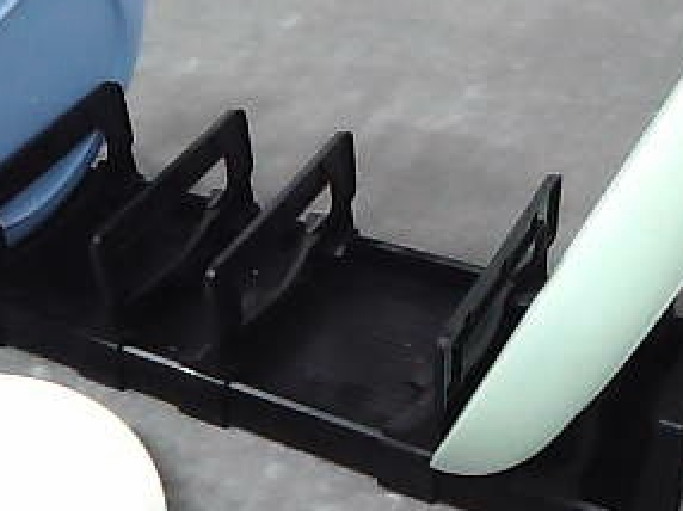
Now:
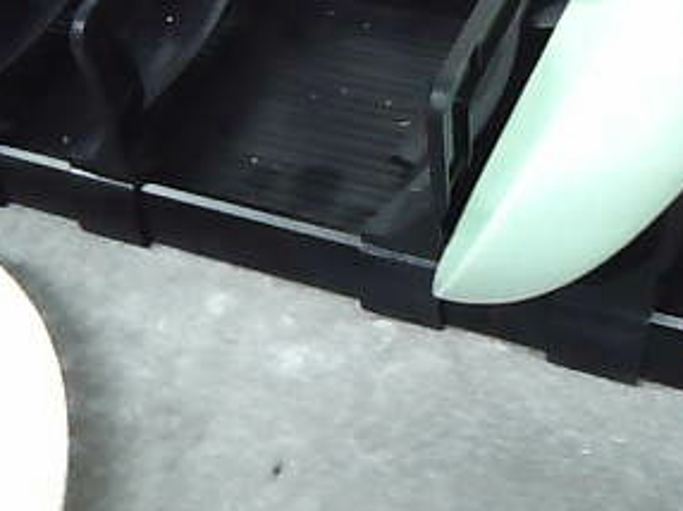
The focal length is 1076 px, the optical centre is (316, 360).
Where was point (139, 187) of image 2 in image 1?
[227, 384]
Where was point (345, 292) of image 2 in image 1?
[366, 472]
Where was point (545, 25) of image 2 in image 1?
[523, 304]
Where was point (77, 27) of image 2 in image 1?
[210, 274]
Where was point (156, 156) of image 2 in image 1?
[241, 364]
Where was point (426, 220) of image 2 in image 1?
[427, 423]
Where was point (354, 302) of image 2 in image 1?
[373, 479]
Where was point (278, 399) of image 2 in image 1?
out of view
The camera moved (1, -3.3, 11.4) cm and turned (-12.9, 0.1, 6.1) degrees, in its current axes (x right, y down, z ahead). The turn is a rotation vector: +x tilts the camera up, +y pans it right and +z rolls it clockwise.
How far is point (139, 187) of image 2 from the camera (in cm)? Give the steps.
In image 1: (227, 384)
Lens distortion: small
Without the rotation = (227, 384) rotated by (12.9, -0.1, -6.1) degrees = (213, 149)
Parallax in x = 213 - 139 = 74 px
Pixels from centre = 213 - 316 = -103 px
Depth = (focal length * move right - pixels from centre * move ahead) / parallax = (1076 * 1 - (-103) * 11.4) / 74 = (1076 - (-1174.2)) / 74 = 2250.2 / 74 = 30.4 cm
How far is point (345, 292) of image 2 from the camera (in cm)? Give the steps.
In image 1: (366, 472)
Lens distortion: small
Without the rotation = (366, 472) rotated by (12.9, -0.1, -6.1) degrees = (363, 223)
Parallax in y = 223 - 292 = -69 px
Pixels from centre = 223 - 360 = -137 px
Depth = (focal length * move down - pixels from centre * move ahead) / parallax = (1076 * (-3.3) - (-137) * 11.4) / (-69) = (-3550.8 - (-1561.8)) / (-69) = -1989 / (-69) = 28.8 cm
